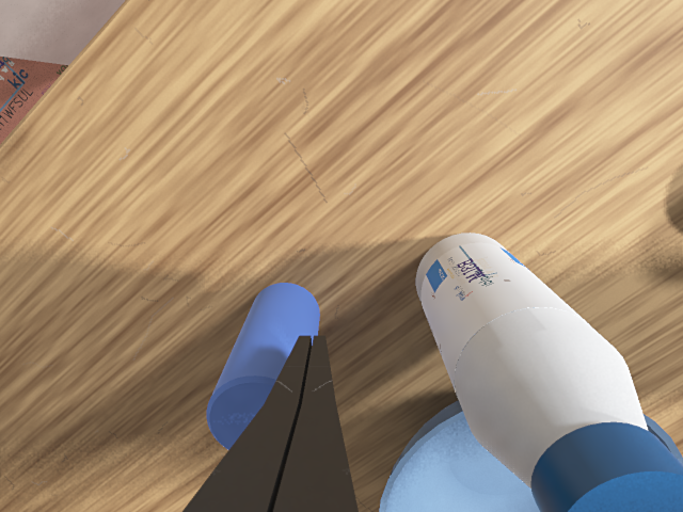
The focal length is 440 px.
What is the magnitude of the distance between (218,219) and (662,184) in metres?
0.195

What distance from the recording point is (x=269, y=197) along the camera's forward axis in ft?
0.631

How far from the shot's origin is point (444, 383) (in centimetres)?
22.4

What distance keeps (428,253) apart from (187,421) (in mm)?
155

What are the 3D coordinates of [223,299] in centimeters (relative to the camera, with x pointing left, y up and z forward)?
(5.6, -2.1, 20.9)

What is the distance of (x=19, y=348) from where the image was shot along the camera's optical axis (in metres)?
0.218

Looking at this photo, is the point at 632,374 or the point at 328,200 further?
the point at 632,374

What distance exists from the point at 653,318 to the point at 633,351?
0.76 inches

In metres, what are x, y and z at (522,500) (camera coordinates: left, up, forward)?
(-0.101, -0.137, 0.244)

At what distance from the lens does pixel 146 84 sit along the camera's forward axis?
17.7 cm

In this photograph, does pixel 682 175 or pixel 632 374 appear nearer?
pixel 682 175

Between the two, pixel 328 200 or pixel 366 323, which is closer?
pixel 328 200

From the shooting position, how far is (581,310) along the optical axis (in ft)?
0.690

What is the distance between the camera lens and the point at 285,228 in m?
0.197

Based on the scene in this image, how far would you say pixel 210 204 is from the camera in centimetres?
19.3

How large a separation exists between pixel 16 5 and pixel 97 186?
0.670 metres

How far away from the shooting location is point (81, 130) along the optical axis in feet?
0.601
